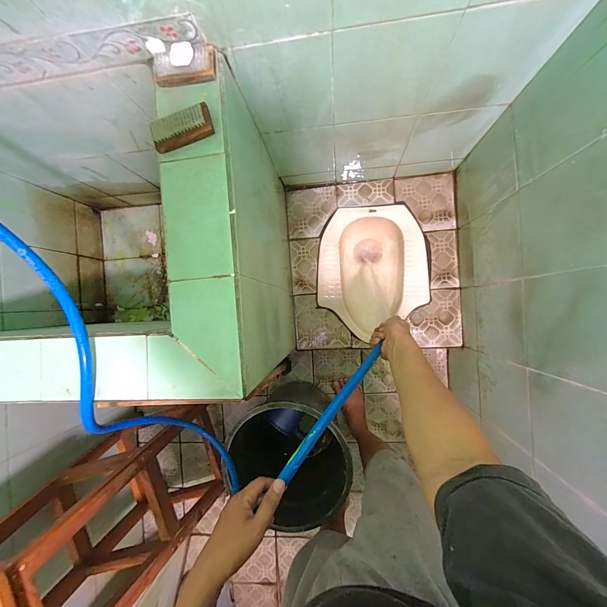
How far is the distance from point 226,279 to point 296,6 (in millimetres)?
423

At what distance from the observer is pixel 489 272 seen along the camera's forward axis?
0.829 meters

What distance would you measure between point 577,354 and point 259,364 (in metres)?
0.573

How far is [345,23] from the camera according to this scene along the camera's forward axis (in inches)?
18.26

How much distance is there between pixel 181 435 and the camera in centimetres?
133.5

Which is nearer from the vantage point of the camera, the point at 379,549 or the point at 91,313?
the point at 379,549

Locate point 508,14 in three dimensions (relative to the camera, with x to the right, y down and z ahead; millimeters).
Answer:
(325, -457, 464)

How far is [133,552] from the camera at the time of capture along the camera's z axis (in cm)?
96.5

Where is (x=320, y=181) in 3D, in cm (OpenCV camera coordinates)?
(6.2, -44.3, 106.5)

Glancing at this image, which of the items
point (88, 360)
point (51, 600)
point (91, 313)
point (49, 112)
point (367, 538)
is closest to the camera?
point (88, 360)

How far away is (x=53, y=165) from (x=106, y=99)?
1.320 ft

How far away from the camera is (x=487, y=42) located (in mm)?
515

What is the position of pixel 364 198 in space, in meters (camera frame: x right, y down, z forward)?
(0.224, -0.385, 1.071)

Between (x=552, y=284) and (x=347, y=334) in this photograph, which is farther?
(x=347, y=334)

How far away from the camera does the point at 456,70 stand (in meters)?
0.579

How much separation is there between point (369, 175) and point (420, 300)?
1.579 ft

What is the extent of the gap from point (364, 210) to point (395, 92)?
45.0cm

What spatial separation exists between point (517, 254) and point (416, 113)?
0.409 meters

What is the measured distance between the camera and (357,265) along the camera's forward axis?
1.151 meters

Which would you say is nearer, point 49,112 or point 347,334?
point 49,112

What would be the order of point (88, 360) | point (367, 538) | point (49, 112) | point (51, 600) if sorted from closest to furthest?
point (88, 360) → point (367, 538) → point (49, 112) → point (51, 600)

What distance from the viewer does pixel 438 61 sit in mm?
554

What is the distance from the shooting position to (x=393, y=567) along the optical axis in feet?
1.550
